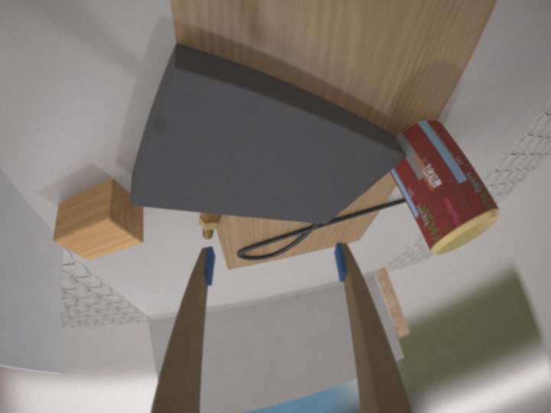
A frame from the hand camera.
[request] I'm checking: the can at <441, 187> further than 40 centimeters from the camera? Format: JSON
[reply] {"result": false}
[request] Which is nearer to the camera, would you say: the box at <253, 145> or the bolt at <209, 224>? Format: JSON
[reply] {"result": "box"}
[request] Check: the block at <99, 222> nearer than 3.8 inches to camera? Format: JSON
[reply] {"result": false}
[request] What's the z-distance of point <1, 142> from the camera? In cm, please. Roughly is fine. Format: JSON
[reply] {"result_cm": 13}
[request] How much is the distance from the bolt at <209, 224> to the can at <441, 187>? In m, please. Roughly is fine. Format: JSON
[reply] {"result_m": 0.21}
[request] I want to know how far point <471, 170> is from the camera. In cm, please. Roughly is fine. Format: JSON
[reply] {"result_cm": 20}
